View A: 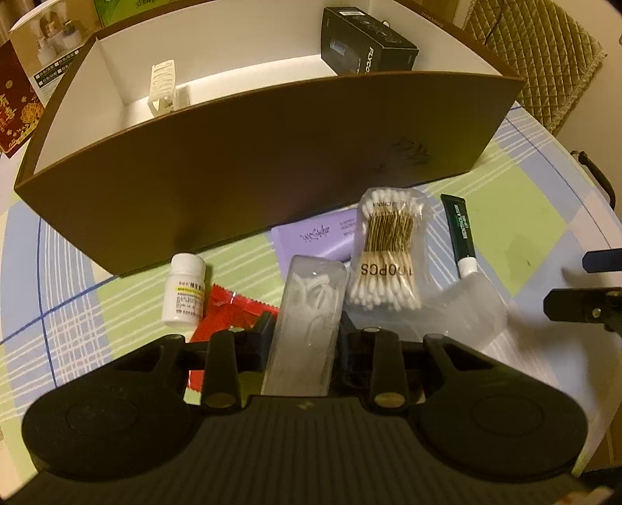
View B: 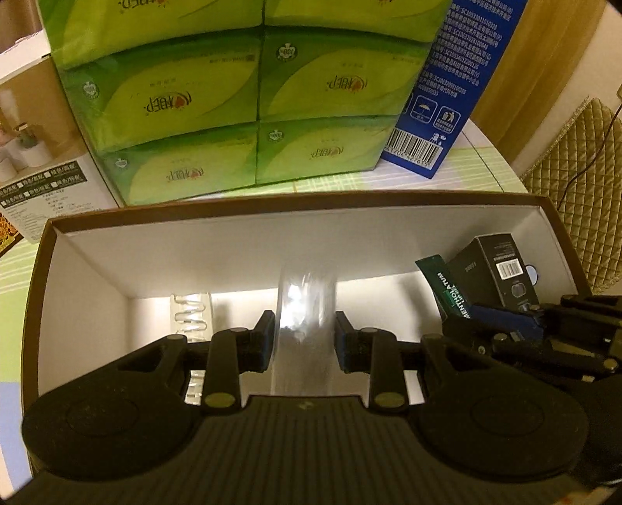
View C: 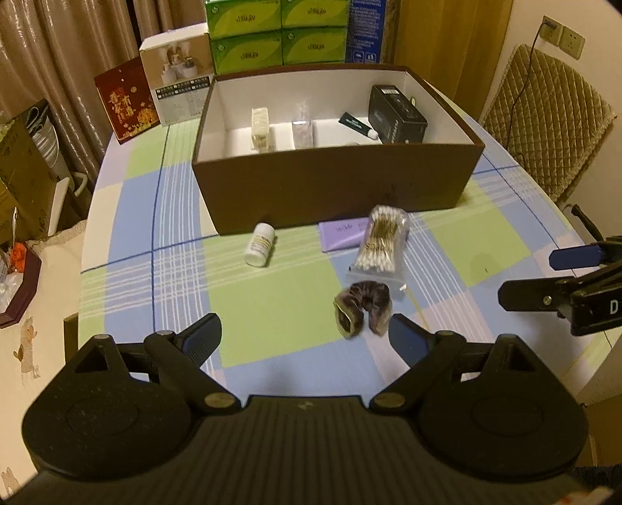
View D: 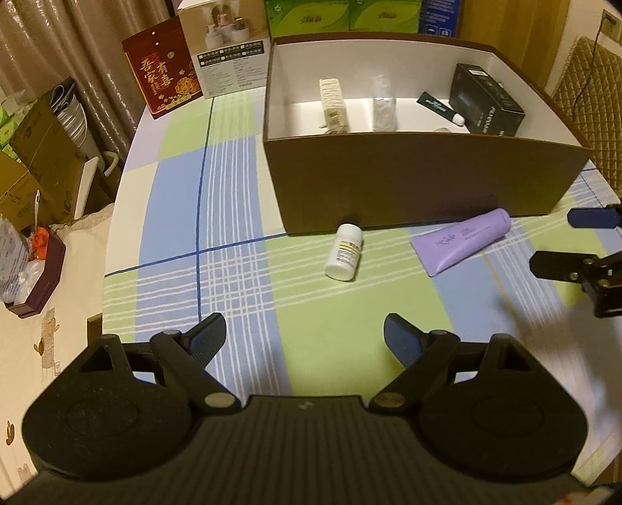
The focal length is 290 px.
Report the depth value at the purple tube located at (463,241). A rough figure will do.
Looks like 25 centimetres.
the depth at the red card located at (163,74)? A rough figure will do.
Maybe 37 centimetres.
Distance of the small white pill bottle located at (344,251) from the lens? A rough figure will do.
Close to 25 centimetres.
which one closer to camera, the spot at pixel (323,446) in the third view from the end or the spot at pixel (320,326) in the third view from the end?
The closer one is the spot at pixel (323,446) in the third view from the end.
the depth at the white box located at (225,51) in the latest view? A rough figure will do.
Roughly 38 centimetres from the viewpoint.
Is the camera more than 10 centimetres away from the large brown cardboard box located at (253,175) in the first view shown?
yes
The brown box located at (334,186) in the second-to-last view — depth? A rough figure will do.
Maybe 32 centimetres.
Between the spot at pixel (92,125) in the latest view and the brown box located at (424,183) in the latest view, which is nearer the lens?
Pretty sure it's the brown box located at (424,183) in the latest view.
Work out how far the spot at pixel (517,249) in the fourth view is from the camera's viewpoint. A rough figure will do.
It's 26 centimetres away.
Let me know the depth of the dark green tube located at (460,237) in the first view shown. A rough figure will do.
It's about 21 centimetres away.
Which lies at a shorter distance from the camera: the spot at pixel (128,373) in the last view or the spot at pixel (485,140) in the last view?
That's the spot at pixel (128,373) in the last view.
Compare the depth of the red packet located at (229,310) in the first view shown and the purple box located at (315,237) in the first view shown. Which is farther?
The purple box, I'd say.
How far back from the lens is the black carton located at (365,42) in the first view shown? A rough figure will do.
Looks like 23 centimetres.
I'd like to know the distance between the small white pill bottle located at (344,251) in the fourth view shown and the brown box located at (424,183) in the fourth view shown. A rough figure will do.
Approximately 9 centimetres.
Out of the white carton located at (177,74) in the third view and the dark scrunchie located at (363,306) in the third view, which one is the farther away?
Looks like the white carton.
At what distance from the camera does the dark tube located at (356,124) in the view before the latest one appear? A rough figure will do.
The camera is 48 centimetres from the dark tube located at (356,124) in the view before the latest one.
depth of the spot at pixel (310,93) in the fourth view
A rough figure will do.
That's 40 centimetres.
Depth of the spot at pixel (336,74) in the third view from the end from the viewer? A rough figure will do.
Estimated at 19 centimetres.
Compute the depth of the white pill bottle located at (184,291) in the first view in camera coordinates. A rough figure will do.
17 centimetres, roughly.
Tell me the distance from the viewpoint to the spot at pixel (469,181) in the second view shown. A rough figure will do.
Its depth is about 33 centimetres.
